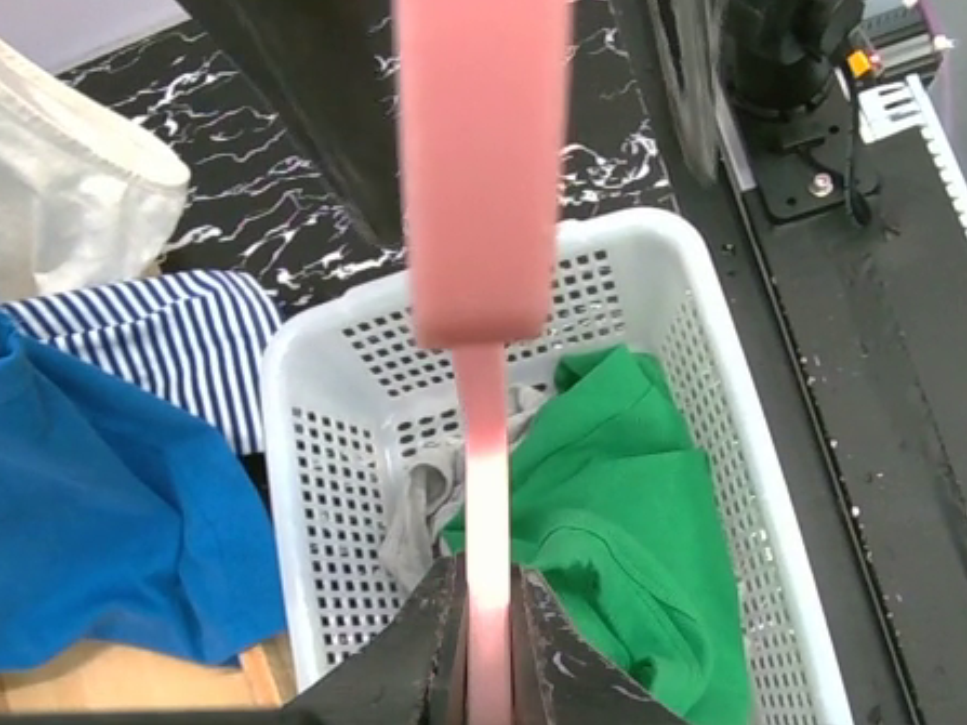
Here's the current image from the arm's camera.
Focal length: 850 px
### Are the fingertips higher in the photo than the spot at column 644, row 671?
yes

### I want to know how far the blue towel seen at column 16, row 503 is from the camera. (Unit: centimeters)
44.3

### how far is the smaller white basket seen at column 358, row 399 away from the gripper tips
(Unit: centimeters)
41.6

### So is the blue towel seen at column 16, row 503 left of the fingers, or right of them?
left

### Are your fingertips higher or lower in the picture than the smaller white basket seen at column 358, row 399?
lower

